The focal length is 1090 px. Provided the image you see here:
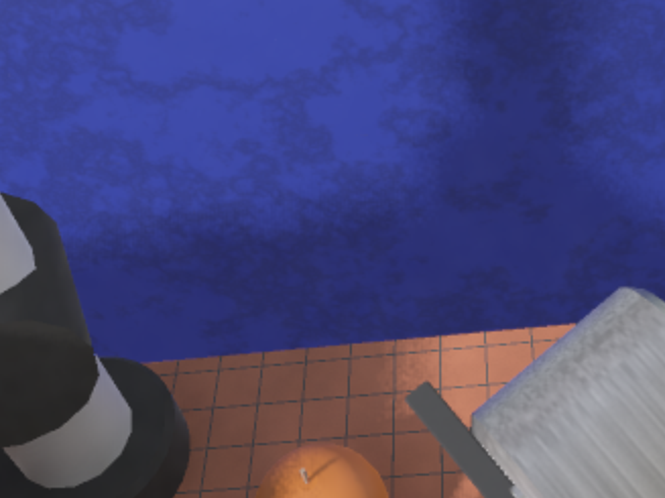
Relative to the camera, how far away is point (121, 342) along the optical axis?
1.101m

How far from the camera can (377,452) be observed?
1.917ft

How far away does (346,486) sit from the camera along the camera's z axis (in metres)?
0.510

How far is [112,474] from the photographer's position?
0.570 metres

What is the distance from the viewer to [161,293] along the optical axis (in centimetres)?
103.9

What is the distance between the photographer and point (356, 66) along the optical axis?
2.684 ft

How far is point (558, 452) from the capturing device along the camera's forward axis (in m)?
0.197
